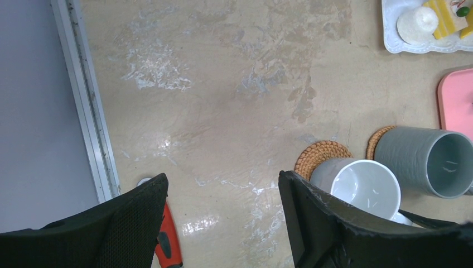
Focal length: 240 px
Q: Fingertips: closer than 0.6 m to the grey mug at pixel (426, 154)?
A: Yes.
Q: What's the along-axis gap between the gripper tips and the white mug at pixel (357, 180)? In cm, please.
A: 10.6
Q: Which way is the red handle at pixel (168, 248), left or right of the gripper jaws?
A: left
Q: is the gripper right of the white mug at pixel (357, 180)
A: No.
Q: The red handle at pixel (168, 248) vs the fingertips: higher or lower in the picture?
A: Lower.
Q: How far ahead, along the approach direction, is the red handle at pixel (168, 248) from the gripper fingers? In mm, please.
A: 25
